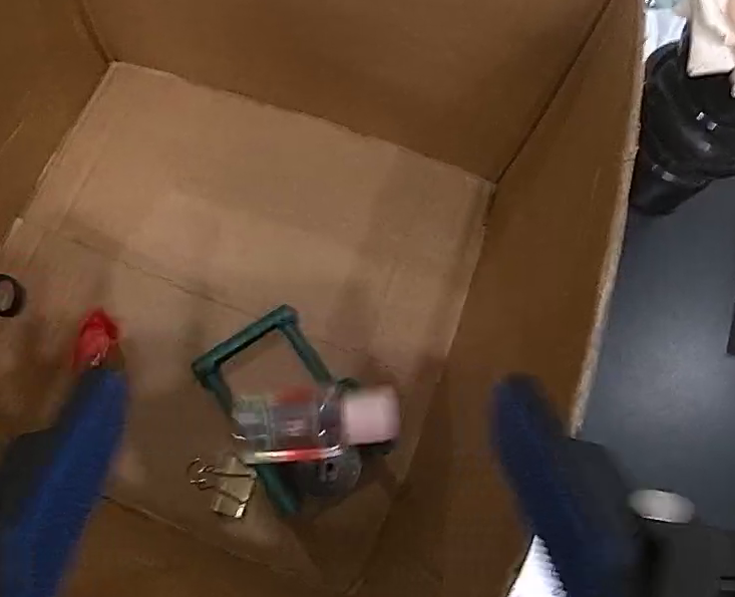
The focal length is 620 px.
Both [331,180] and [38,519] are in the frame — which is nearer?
[38,519]

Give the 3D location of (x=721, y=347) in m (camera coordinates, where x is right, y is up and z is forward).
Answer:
(0.249, -0.041, 0.384)

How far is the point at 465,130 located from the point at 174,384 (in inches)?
8.54

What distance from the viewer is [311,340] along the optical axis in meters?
0.35

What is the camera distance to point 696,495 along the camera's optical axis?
0.36 m

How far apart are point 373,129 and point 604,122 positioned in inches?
8.07

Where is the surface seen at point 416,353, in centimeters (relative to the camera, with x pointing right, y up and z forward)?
(2.8, -3.2, 35.3)

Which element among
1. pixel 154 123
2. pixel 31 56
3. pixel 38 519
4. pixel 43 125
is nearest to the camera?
pixel 38 519

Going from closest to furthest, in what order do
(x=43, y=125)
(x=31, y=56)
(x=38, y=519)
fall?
(x=38, y=519)
(x=31, y=56)
(x=43, y=125)

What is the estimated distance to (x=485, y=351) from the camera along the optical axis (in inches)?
10.21

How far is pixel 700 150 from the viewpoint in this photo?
1.056 feet

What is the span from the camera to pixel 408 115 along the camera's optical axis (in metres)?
0.34

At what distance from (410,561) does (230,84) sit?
298mm

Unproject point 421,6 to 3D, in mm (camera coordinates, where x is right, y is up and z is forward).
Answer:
(26, 128, 253)

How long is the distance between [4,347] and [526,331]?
0.30 meters

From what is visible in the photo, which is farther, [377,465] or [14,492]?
[377,465]

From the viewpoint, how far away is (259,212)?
0.36m

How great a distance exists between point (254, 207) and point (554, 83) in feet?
0.62

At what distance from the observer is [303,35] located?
0.30 m

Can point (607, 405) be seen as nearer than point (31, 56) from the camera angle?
No

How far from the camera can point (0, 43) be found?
0.27m

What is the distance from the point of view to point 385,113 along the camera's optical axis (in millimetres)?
348

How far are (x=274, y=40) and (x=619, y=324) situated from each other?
27.6cm
